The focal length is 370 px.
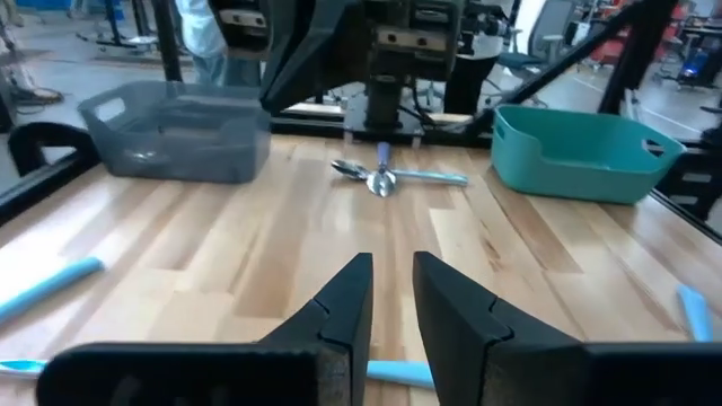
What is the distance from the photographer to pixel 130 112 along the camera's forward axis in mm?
489

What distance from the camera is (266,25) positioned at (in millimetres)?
250

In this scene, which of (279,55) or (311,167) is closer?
(279,55)

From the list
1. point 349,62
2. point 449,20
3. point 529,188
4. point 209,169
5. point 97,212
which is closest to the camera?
point 449,20

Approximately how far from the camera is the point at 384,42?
23.7cm

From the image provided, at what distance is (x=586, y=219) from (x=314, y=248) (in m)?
0.318

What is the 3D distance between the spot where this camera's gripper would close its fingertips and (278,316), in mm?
187

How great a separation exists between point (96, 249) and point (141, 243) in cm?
3.5

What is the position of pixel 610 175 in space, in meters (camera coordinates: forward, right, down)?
(0.433, 0.296, -0.037)

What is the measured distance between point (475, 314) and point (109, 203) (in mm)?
428

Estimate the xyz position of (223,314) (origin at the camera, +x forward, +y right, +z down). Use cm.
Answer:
(26.8, -10.3, 8.0)

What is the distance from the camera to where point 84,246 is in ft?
1.052

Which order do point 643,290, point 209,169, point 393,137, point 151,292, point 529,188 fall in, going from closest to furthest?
point 151,292, point 643,290, point 209,169, point 529,188, point 393,137

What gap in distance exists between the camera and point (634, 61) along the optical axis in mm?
528

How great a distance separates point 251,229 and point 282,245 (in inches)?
1.66

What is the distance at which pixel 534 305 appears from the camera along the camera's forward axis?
0.299 meters

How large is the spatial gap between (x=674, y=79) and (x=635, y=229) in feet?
19.091

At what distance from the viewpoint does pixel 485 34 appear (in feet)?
4.785

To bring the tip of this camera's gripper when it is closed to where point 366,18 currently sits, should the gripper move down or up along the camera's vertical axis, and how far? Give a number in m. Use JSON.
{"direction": "up", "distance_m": 0.136}

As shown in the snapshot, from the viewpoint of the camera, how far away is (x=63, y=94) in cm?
325.3

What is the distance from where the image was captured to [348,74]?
0.249m

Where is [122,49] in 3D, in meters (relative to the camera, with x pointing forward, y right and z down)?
(4.824, -3.216, -2.095)

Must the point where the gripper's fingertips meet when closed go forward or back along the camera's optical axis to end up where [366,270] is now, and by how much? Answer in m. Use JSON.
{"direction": "back", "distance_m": 0.019}

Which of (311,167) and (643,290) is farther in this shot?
(311,167)

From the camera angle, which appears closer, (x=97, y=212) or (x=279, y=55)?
(x=279, y=55)

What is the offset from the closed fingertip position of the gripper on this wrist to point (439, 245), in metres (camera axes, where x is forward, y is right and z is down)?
(0.253, 0.065, 0.020)

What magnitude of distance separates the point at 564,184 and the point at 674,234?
126mm
